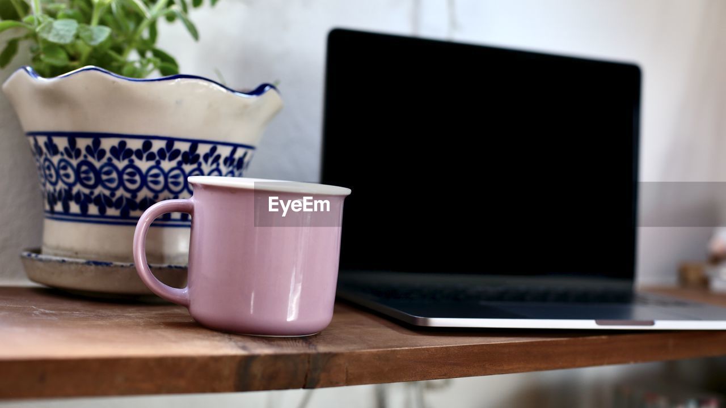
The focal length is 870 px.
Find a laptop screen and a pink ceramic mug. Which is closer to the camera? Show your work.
Laptop screen: at (481, 158), depth ≈ 75.1 cm
Pink ceramic mug: at (256, 254), depth ≈ 47.6 cm
Depths: 47.6 < 75.1
Answer: pink ceramic mug
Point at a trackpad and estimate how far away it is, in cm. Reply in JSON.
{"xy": [591, 312], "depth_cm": 59.7}
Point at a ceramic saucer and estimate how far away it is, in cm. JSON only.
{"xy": [96, 275], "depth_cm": 54.5}
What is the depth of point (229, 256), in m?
0.478
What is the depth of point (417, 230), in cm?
72.5
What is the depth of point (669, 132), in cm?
100.1
